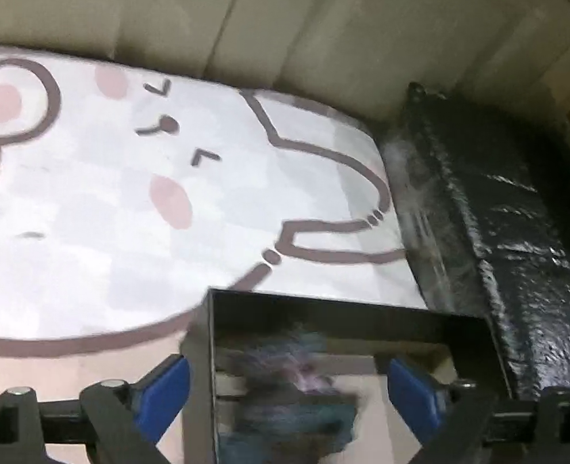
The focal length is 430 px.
Work out whether point (374, 234) or point (64, 109) is the more distant one.
Point (374, 234).
is point (496, 281) more distant from the lens than point (496, 76)
Reply YES or NO.
NO.
How far off is point (501, 134) from whoever took this picture in cm?
37.2 centimeters.
Ranking point (199, 16) and point (396, 194) by distance from the camera, which comes out farther?
Point (396, 194).
how far apart point (496, 281) and point (374, 234)
(in cm)
11.2 centimeters.
Now find how far point (396, 194) is from point (501, 134). (in cm)
12.2 centimeters.
